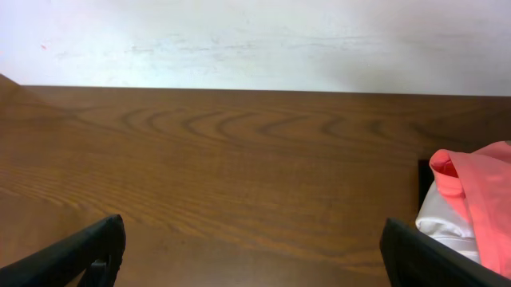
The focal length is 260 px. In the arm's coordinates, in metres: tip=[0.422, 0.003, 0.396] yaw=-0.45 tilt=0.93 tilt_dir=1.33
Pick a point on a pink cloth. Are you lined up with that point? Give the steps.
Pink cloth: at (473, 174)
Where the gripper would land if lowered vertically: (316, 266)
Gap right in the image ≈ 0.204 m
Gap up in the image ≈ 0.095 m
Image right, in the arm's axes = (cos(yaw), sin(yaw)) = (cos(-0.45), sin(-0.45)) = (0.900, -0.435)
Image up, in the arm's axes = (-sin(yaw), cos(yaw)) = (0.435, 0.900)
Move = gap right × image right + gap up × image up = 0.204 × (0.900, -0.435) + 0.095 × (0.435, 0.900) = (0.225, -0.003) m
Goal = tip + move = (0.422, 0.003) + (0.225, -0.003) = (0.647, 0.000) m
Length of the move = √(0.225² + (-0.003)²) = 0.225 m
Lined up (within 0.02 m)? 0.225 ≥ 0.02, so no
